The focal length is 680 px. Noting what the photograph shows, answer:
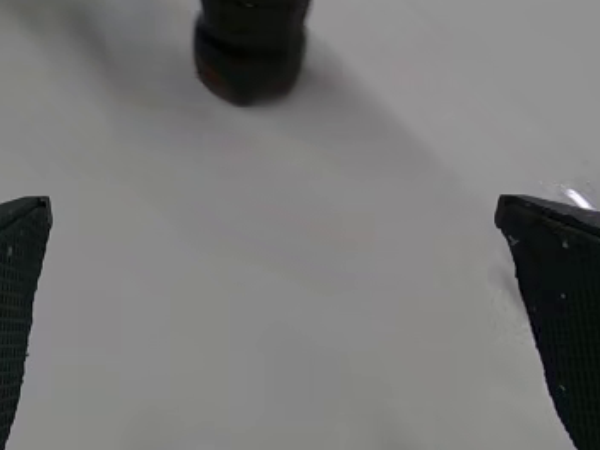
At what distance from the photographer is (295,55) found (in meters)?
0.338

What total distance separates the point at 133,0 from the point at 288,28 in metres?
0.125

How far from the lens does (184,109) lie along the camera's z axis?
34.2cm

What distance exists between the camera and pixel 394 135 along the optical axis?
13.97 inches

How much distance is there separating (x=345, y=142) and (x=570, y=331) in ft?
0.856

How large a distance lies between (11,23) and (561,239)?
1.173 ft

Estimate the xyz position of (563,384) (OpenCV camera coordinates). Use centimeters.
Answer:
(3.3, 2.0, 9.3)

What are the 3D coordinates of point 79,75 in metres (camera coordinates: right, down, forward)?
(-0.118, -0.080, 0.344)

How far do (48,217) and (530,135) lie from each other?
0.314m

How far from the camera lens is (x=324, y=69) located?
0.377 m

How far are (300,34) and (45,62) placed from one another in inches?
5.52

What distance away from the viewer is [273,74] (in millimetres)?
337

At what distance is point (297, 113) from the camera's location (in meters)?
0.353

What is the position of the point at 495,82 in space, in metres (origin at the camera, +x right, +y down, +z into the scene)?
(0.110, -0.081, 0.392)

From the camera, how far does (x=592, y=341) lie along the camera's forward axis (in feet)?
0.282

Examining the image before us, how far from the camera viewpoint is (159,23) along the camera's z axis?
0.381 metres

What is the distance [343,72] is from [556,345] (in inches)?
11.85

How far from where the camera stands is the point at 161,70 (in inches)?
14.05
